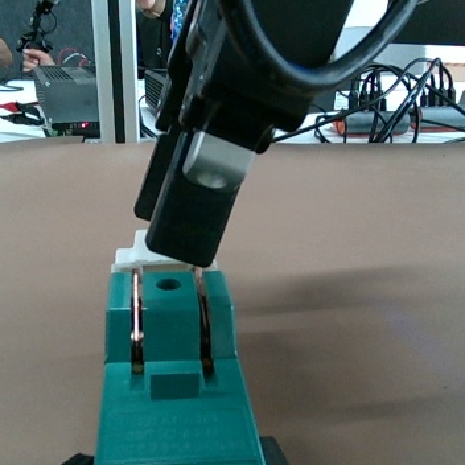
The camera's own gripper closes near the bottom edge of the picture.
**Question:** How far off are the gripper fingertips from the block located at (173, 423)?
a) 4.0 cm
b) 2.8 cm
c) 1.9 cm
d) 5.8 cm
**Answer:** a

